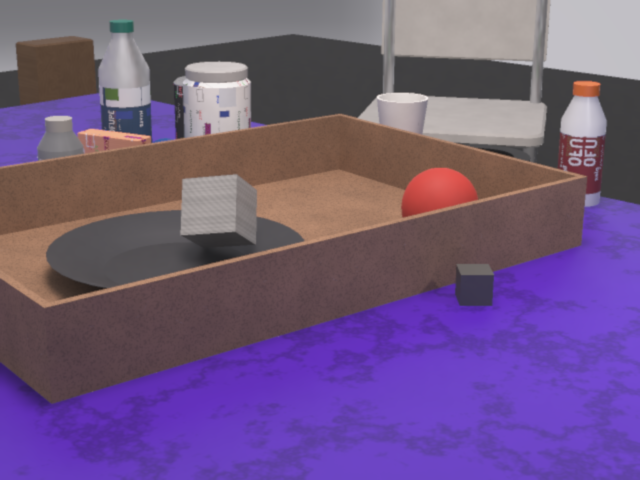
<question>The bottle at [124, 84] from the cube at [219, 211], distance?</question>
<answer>about 14.7 inches</answer>
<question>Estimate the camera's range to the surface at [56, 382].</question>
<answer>about 31.0 inches</answer>
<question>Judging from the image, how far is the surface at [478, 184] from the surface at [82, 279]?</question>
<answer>about 19.0 inches</answer>
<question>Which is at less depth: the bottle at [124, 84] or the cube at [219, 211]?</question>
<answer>the cube</answer>
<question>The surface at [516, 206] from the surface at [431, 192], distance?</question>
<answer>about 3.4 inches</answer>
